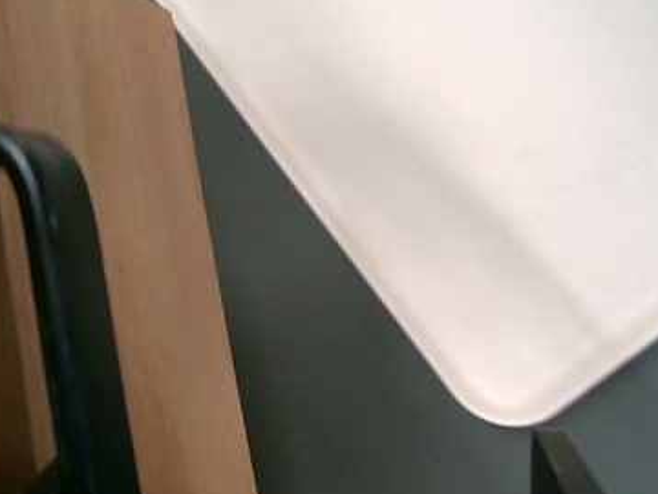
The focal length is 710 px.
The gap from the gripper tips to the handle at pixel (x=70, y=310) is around 0.063 meters.
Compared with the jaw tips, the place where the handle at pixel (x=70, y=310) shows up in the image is higher.
